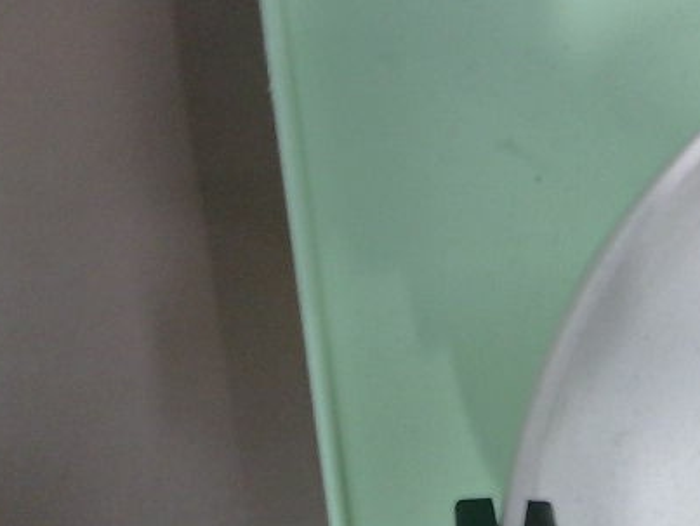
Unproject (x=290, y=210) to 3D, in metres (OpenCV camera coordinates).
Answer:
(-0.014, -0.013, 0.201)

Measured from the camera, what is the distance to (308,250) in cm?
20.3

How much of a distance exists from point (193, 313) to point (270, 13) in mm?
74

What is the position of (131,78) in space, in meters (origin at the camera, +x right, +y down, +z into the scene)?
(-0.050, -0.042, 0.195)

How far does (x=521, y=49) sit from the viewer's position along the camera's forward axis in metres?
0.209

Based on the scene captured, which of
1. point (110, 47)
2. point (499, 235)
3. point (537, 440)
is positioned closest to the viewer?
point (537, 440)

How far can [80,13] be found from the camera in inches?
7.50

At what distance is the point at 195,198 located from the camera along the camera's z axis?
0.202m

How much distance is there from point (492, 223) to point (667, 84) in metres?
0.065

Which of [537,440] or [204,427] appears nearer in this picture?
[537,440]

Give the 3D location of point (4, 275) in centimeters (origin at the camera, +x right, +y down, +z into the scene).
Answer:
(-7.8, 0.3, 19.4)

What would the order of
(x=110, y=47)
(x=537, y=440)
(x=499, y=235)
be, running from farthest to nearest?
(x=499, y=235), (x=110, y=47), (x=537, y=440)

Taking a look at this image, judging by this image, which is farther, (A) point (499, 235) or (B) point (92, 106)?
(A) point (499, 235)

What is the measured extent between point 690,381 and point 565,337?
1.57 inches

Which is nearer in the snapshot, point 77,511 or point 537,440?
point 537,440

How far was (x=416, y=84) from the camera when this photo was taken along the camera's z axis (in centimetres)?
20.4

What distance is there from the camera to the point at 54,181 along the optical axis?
194mm

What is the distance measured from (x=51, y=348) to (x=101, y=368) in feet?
0.040

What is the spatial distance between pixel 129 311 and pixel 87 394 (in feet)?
0.074

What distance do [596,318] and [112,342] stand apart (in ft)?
0.376

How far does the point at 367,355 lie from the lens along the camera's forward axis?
0.696 ft

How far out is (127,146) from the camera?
197 millimetres

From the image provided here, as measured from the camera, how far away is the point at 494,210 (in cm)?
21.5
